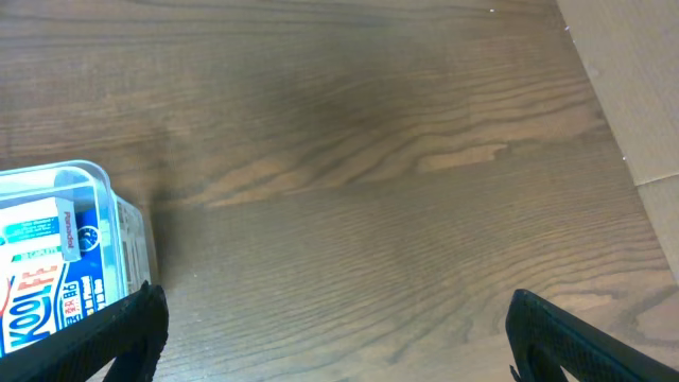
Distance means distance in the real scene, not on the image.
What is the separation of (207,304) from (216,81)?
0.752ft

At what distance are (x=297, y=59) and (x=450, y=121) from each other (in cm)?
19.1

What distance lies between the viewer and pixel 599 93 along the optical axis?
1.468 ft

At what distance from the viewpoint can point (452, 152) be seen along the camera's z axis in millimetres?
394

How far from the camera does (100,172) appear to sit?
240 mm

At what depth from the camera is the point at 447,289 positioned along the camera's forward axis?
1.154 feet

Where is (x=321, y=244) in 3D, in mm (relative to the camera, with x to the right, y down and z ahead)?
(-14, 55, 344)

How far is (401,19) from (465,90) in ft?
0.395

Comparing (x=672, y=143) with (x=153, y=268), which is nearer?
(x=153, y=268)

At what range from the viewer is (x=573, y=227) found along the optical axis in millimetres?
393

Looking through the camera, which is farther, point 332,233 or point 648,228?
point 648,228

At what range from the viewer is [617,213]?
1.339 feet

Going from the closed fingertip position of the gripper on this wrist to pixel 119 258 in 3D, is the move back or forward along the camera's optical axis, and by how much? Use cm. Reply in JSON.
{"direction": "forward", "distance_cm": 14.3}

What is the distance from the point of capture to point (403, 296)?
0.343 metres

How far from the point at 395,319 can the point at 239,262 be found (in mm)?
161

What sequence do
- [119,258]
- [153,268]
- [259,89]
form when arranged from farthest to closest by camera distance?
1. [259,89]
2. [153,268]
3. [119,258]

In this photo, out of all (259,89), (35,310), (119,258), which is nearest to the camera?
(119,258)

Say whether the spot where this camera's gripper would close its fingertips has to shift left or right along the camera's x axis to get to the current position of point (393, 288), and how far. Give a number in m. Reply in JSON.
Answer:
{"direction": "right", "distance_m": 0.057}

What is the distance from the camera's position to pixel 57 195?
266 mm

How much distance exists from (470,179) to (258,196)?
0.769ft

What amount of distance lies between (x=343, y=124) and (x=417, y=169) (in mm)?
96

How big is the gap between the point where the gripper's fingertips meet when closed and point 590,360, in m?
0.057

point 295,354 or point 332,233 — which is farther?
point 332,233

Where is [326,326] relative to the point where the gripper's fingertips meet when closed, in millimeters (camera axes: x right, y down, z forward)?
(-9, 94, 230)

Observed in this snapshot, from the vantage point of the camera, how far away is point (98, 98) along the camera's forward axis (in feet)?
1.132

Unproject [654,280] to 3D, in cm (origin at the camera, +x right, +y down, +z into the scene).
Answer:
(36.5, 10.5, 39.2)

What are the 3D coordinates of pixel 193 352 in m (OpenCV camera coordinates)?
(-0.126, 0.144, 0.302)
